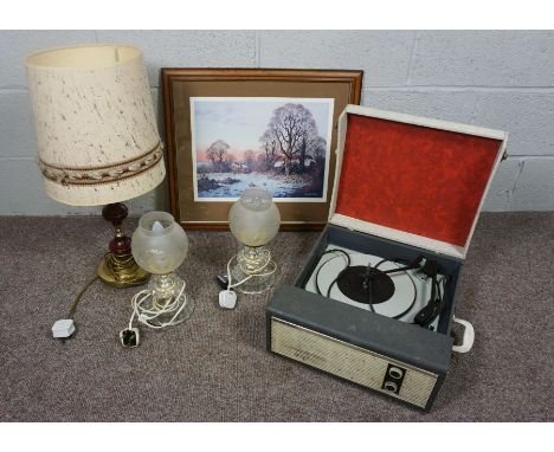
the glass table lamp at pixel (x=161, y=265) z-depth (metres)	1.47
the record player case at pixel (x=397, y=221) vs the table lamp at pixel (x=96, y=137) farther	record player case
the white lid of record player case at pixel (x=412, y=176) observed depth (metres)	1.55
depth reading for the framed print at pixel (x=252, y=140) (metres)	1.71
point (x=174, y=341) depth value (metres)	1.48
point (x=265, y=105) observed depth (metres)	1.67
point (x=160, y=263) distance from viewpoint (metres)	1.46
